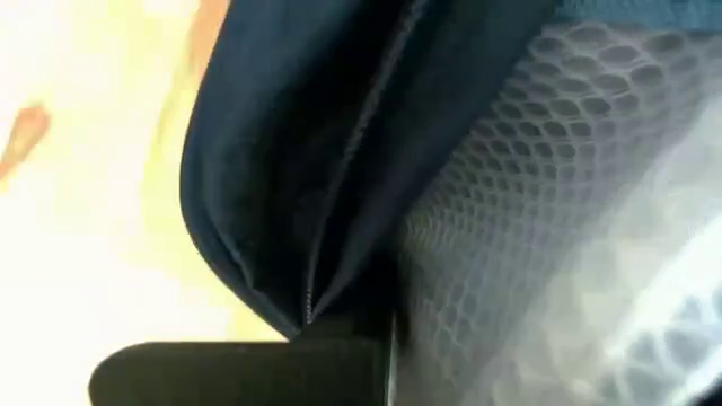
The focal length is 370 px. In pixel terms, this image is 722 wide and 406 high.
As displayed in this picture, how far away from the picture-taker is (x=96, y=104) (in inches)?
4.25

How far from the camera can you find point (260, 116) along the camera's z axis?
0.111 m

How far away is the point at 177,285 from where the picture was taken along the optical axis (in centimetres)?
10.9

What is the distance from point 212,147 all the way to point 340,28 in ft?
0.167

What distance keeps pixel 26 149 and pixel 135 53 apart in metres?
0.044

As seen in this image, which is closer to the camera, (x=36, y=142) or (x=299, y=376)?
(x=299, y=376)

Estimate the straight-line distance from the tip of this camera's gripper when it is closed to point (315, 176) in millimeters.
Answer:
37

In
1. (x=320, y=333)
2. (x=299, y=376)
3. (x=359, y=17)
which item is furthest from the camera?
(x=359, y=17)

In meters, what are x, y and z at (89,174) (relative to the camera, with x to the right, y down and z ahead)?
(-0.081, -0.009, 0.108)

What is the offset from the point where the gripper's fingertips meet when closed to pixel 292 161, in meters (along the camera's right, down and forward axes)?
(-0.032, -0.032, 0.006)

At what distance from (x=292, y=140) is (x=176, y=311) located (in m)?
0.063

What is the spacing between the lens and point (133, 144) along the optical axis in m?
0.108

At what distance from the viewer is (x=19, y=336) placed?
110 millimetres

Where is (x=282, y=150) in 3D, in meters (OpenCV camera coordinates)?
(-0.024, -0.017, 0.114)

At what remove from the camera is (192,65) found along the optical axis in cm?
10.8

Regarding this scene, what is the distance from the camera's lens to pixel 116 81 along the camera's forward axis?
10.8 cm

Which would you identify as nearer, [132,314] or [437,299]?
[437,299]

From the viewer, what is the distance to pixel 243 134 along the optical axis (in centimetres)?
11.0

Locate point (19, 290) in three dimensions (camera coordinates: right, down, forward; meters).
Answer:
(-0.103, 0.026, 0.109)

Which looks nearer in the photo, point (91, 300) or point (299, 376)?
point (299, 376)

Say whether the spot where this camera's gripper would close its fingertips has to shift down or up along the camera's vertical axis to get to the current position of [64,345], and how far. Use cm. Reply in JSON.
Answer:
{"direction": "down", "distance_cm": 2.4}

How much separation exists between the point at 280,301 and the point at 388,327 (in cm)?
5.3

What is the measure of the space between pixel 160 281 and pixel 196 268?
0.038 feet

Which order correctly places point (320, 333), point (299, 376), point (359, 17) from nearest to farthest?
point (299, 376) → point (320, 333) → point (359, 17)

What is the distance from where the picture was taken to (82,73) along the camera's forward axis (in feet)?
0.354
